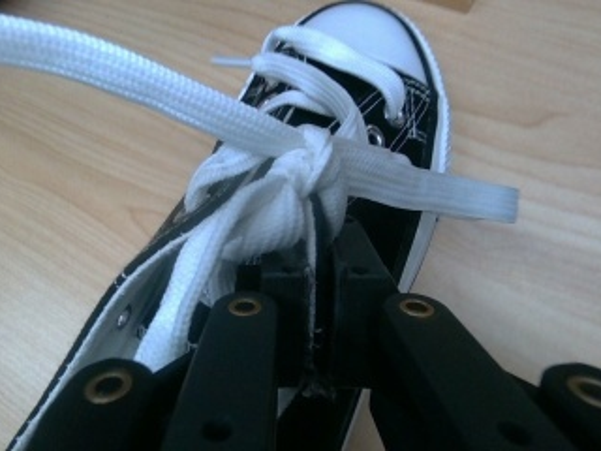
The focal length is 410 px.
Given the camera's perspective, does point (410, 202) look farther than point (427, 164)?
No

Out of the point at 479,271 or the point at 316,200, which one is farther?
the point at 479,271

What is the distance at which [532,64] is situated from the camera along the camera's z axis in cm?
20.2

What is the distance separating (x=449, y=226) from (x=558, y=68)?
9.7 cm

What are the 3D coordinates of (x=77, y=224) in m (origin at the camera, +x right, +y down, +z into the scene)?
(-0.106, 0.000, 0.186)

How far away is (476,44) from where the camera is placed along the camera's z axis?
0.208m

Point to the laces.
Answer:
(263, 202)

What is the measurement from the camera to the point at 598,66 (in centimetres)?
19.9

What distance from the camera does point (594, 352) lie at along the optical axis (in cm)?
15.8

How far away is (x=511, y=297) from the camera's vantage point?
0.166 m

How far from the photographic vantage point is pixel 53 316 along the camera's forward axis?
17.1 centimetres

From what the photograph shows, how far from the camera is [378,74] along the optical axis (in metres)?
0.144

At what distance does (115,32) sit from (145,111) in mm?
62

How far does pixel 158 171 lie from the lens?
0.193 m

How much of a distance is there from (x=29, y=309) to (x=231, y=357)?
160mm

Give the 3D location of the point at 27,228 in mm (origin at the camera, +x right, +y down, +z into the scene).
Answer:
(-132, 1, 186)

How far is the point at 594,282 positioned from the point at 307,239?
13.5cm

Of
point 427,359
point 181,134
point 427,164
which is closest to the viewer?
point 427,359
